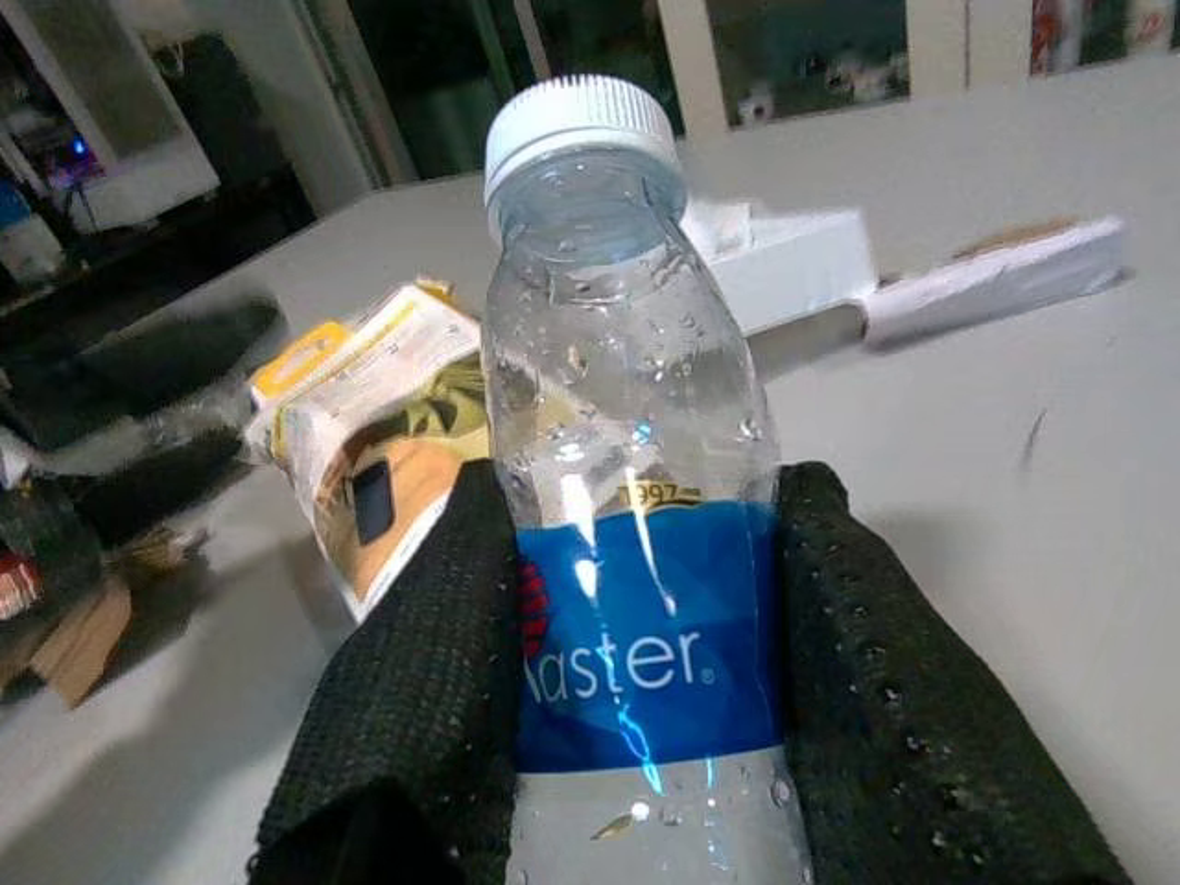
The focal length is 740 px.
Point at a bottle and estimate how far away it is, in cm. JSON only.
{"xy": [635, 552], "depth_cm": 7.5}
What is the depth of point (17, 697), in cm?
25.6
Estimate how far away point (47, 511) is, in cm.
17.2
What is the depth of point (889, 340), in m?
0.285
